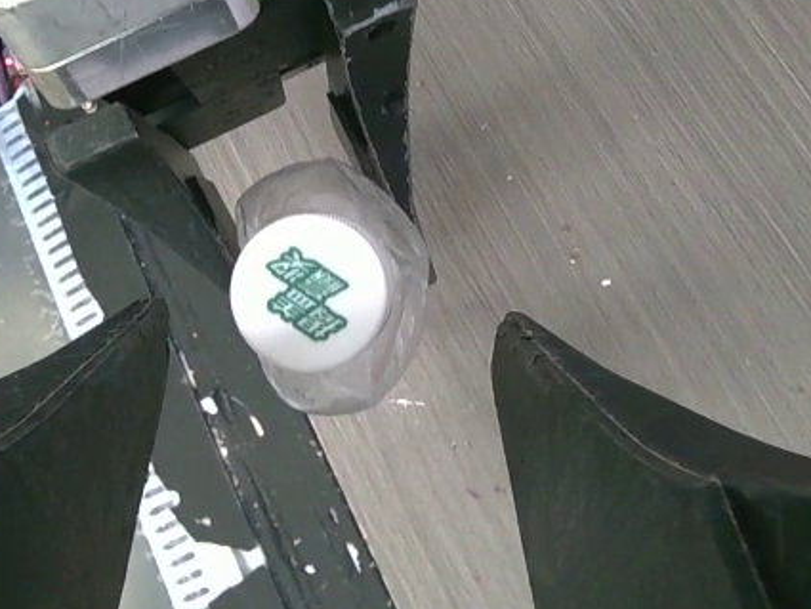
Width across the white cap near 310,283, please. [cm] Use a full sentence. The width across the white cap near 310,283 works out to 2.8 centimetres.
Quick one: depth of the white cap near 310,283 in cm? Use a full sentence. The photo places the white cap near 310,283 at a depth of 13.5 centimetres.
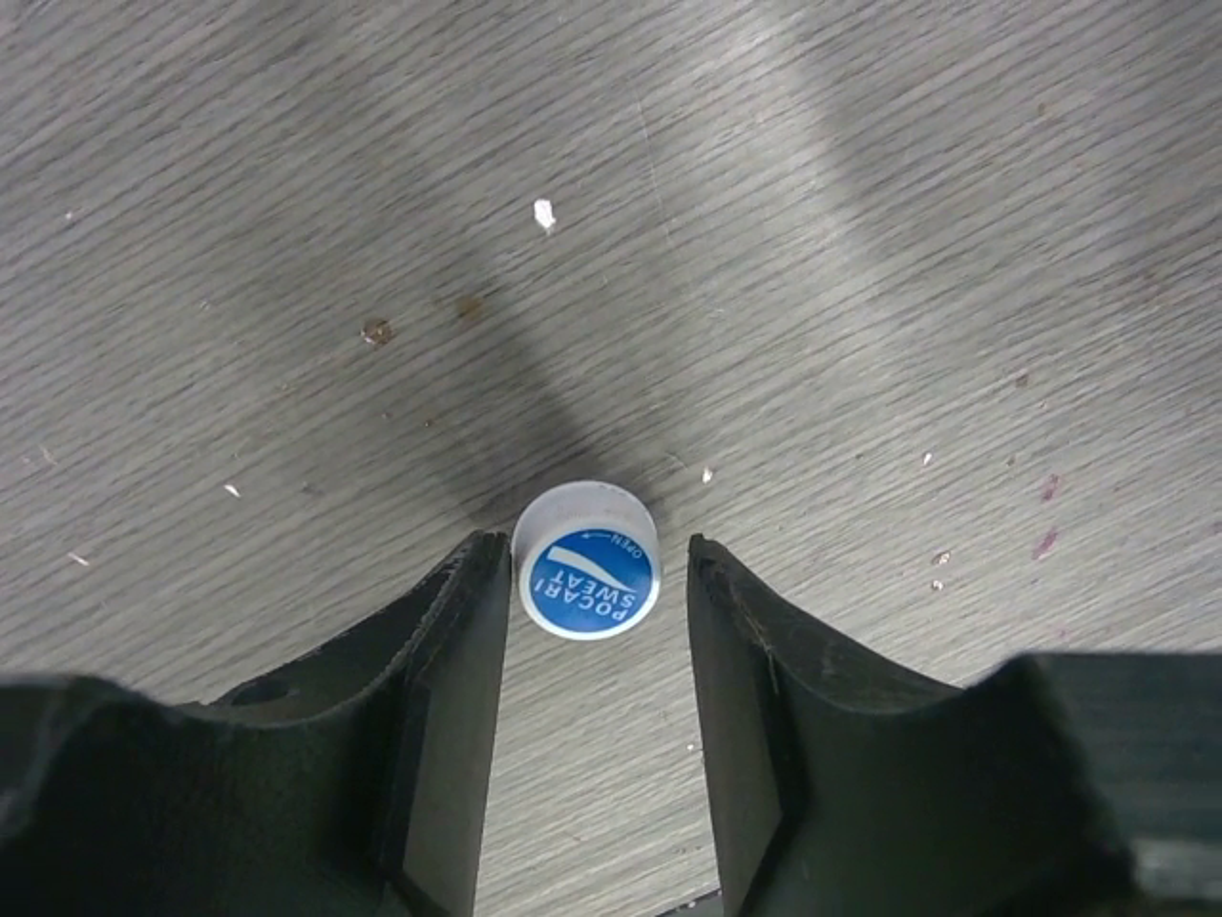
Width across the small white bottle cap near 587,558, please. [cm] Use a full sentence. The width across the small white bottle cap near 587,558 works out to 2.7 centimetres.
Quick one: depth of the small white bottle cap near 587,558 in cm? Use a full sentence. The photo places the small white bottle cap near 587,558 at a depth of 14.1 centimetres.
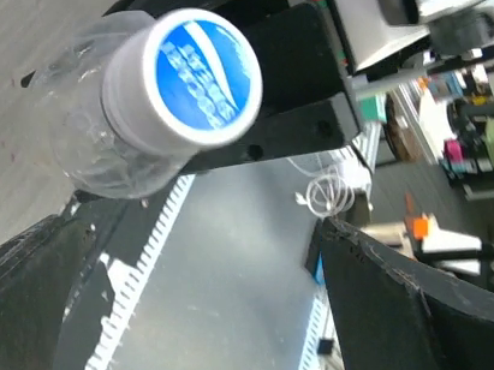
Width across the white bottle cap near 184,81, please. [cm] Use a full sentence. The width across the white bottle cap near 184,81 works out to 3.6 centimetres.
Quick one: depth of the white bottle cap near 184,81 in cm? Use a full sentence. The photo places the white bottle cap near 184,81 at a depth of 9.8 centimetres.
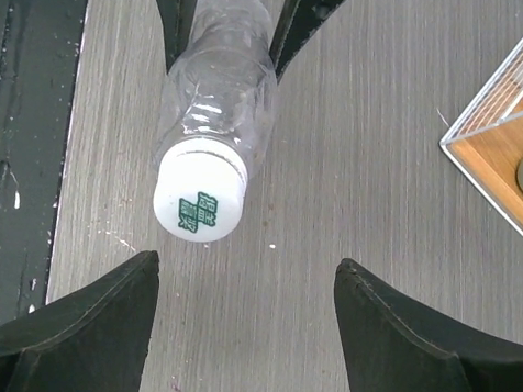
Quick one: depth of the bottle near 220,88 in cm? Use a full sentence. The photo places the bottle near 220,88 at a depth of 18.5 centimetres.
